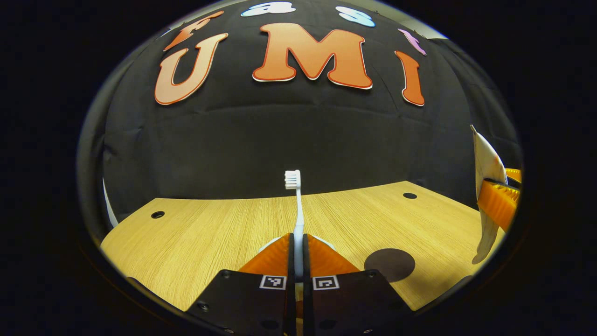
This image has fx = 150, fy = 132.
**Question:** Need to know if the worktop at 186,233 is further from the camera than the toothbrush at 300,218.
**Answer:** Yep

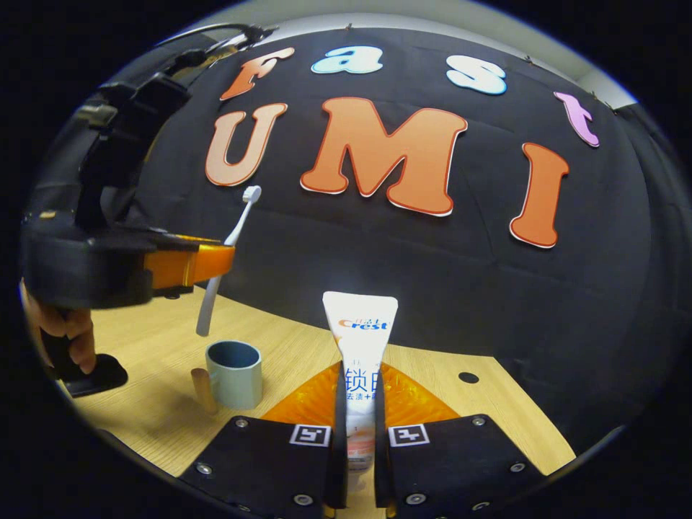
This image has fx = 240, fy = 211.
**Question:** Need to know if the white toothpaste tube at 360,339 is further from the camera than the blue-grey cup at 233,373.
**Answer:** Nope

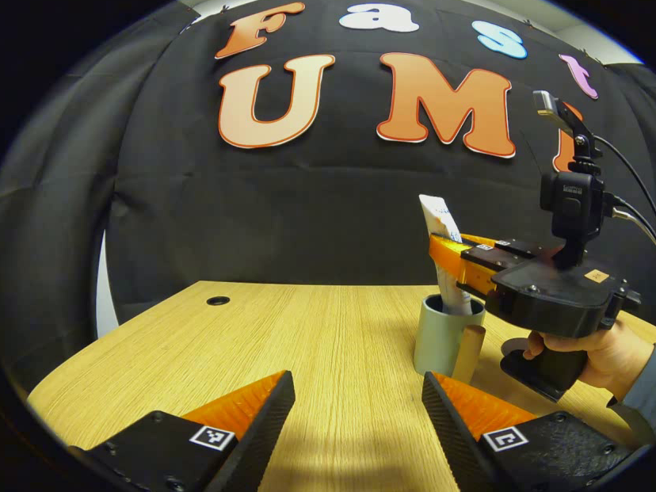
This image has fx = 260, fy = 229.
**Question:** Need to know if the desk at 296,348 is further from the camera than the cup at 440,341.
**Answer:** Yep

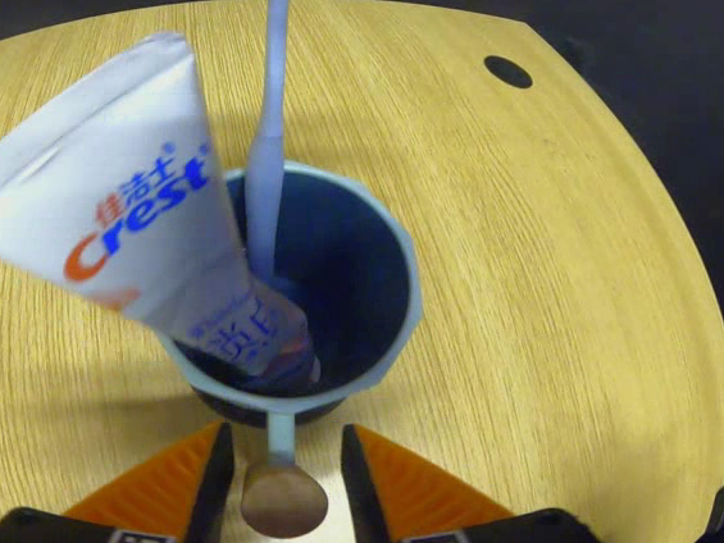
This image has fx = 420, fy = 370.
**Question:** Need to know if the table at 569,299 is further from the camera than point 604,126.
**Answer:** Nope

